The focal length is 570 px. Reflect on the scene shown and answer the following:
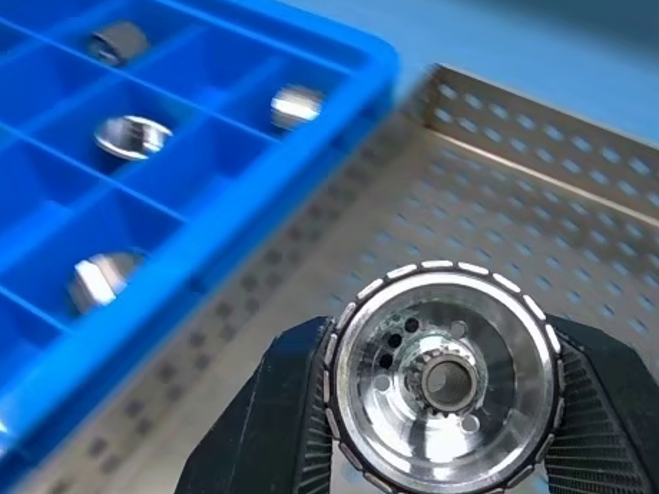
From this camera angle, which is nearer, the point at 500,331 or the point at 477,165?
the point at 500,331

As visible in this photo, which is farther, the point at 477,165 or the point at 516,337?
the point at 477,165

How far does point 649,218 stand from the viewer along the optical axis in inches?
11.86

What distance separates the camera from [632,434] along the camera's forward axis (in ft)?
0.202

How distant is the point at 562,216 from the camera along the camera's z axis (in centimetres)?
29.9

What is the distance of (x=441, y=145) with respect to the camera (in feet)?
1.077

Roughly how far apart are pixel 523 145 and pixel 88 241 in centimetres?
23.0

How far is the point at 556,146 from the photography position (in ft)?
1.018

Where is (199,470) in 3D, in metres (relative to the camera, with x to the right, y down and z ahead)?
(-0.014, 0.025, 0.063)

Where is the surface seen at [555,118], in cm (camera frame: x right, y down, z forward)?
(12.3, -7.1, 30.5)

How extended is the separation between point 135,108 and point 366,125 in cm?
11.6

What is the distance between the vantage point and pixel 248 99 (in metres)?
0.287

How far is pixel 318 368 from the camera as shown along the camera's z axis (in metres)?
0.080

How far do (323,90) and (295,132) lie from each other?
0.229ft

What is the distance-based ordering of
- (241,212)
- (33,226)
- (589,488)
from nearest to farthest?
(589,488) < (241,212) < (33,226)

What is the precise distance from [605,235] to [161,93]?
23.6 centimetres

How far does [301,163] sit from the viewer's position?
22.2cm

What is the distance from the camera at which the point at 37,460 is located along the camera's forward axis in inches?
6.33

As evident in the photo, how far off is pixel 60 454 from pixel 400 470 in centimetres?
12.0

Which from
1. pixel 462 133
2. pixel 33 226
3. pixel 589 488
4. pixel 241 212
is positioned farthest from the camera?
pixel 462 133

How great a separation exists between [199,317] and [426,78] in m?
0.183

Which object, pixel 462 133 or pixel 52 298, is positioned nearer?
pixel 52 298

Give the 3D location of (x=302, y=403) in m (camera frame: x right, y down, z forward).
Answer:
(-0.003, 0.020, 0.072)
